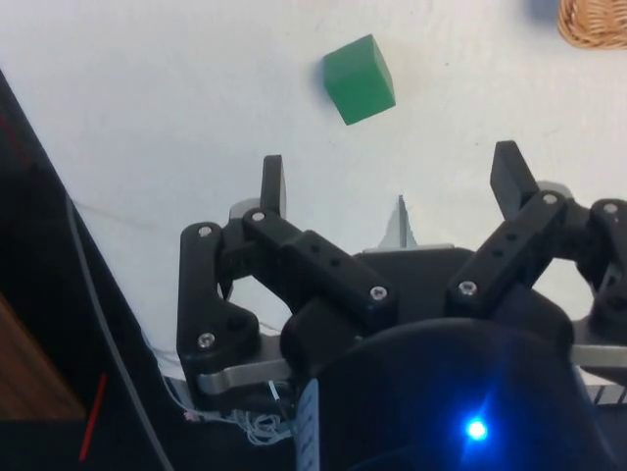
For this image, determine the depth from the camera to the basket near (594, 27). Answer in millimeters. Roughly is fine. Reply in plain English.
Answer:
Approximately 477 mm.
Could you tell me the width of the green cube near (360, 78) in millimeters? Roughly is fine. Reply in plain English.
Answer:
It measures about 58 mm.
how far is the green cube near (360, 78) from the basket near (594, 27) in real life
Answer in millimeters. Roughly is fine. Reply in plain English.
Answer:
Around 189 mm, point to point.
